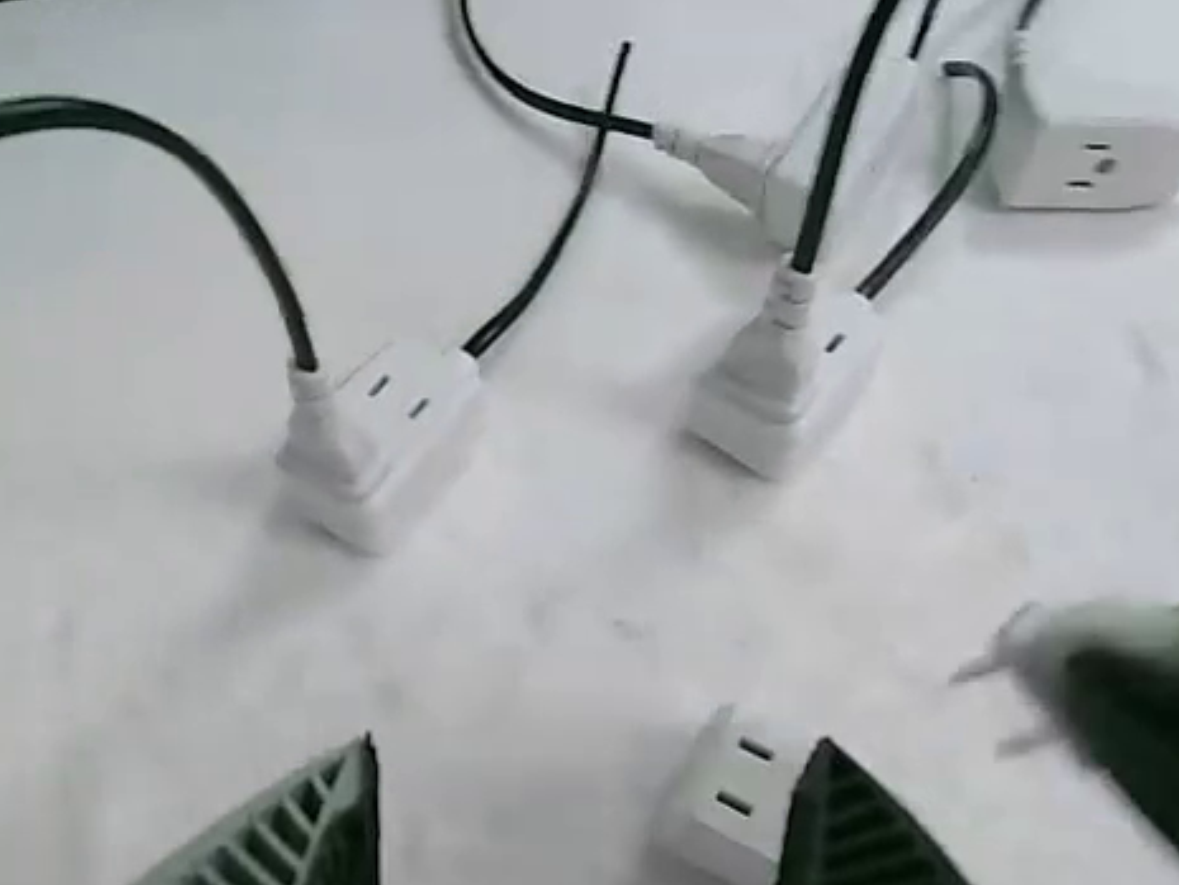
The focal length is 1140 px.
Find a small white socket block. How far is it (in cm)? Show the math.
Position in the image: (739, 800)
Endpoints: (711, 872), (755, 716)
Apparent size = √((755 − 711)² + (872 − 716)²) = 162 px
Actual size ≈ 3.0 cm
Depth = focal length × actual size / apparent size = 1140 × 3.0 / 162 = 21.1 cm
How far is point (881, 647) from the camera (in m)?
0.25
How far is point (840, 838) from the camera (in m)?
0.10
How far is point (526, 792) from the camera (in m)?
0.24
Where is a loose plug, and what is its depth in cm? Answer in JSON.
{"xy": [1127, 632], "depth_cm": 15.0}
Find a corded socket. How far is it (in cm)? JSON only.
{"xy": [384, 434], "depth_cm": 25.9}
